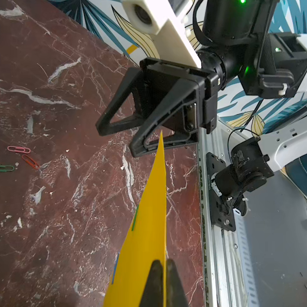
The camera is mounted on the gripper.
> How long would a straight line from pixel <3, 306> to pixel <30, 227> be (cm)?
7.8 centimetres.
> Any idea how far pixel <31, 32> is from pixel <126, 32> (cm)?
25.5 centimetres.
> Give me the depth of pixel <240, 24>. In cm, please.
22.4 centimetres.
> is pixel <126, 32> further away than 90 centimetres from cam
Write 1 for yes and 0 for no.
0
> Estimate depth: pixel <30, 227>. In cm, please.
28.2 centimetres.
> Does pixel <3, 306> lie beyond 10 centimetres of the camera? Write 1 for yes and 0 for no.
1
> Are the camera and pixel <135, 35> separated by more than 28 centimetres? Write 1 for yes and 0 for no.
1
